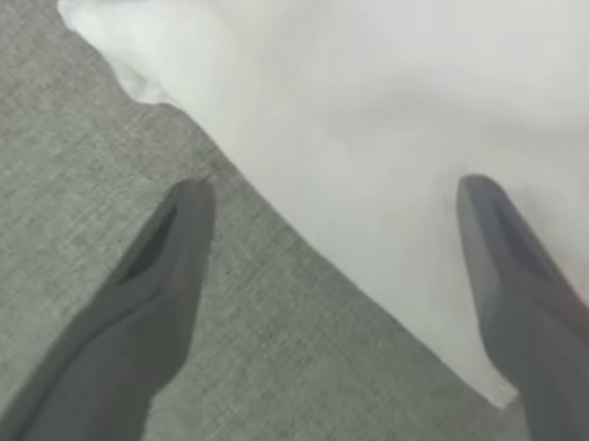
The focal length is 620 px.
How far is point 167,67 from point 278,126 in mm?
23

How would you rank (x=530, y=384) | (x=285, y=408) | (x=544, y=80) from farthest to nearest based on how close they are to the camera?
1. (x=285, y=408)
2. (x=544, y=80)
3. (x=530, y=384)

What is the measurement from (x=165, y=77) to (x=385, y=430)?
84 millimetres

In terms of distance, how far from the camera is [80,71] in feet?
0.47

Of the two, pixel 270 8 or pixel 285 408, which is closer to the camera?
pixel 270 8

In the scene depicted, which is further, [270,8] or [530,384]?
[270,8]

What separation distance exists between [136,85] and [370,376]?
79 mm

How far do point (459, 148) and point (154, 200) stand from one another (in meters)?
0.07

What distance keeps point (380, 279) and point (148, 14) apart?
0.06m

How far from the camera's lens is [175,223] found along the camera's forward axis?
95mm

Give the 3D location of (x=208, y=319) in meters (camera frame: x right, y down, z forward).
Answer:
(-0.018, 0.021, 0.137)

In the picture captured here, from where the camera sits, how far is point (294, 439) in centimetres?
13.6

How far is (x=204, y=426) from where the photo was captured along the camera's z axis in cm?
13.9

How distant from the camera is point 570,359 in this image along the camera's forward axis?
0.07m

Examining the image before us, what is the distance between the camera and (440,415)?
131mm

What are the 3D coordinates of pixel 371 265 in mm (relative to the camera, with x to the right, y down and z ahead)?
(14, 8, 113)

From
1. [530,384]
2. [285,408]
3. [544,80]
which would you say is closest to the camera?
[530,384]

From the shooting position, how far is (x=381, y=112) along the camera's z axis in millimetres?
108

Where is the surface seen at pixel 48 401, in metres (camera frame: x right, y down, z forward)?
(-0.026, 0.019, 0.071)

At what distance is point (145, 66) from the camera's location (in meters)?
0.11

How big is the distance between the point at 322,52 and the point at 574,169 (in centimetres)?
4.9

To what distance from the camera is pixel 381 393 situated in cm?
13.3
